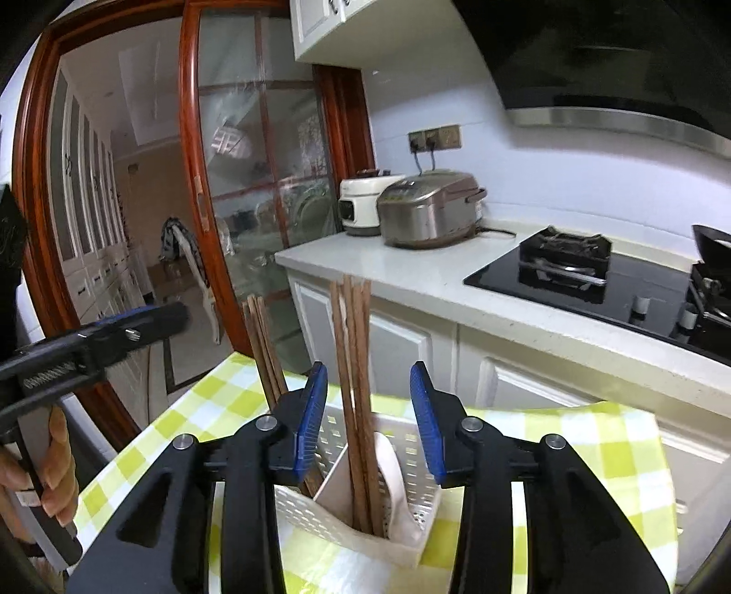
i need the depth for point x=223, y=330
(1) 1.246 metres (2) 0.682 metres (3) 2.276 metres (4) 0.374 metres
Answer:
3
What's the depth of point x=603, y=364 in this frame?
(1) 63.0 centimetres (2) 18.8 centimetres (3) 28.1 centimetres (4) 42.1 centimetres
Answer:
3
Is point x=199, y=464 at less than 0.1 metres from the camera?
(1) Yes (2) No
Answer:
1
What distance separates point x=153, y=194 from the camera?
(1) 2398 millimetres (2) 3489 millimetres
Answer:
2
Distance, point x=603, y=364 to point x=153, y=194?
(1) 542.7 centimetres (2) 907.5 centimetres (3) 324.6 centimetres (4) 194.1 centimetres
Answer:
1
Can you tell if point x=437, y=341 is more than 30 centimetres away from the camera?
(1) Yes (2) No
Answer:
1
